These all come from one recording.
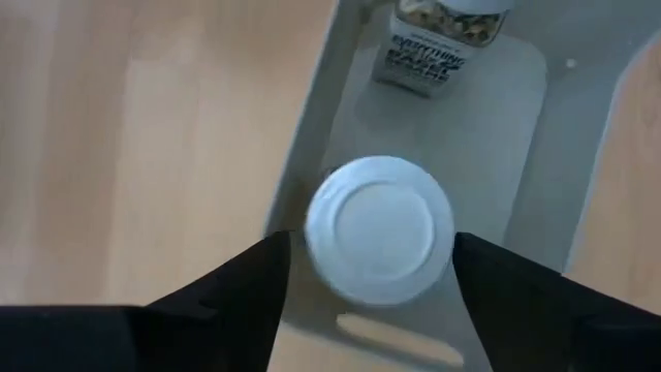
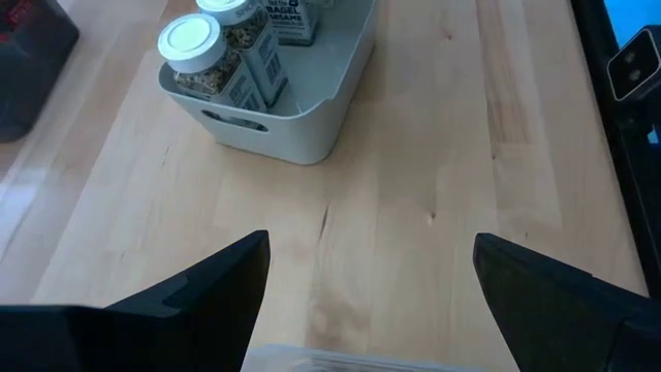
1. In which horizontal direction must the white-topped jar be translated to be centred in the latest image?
right
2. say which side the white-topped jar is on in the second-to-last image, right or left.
right
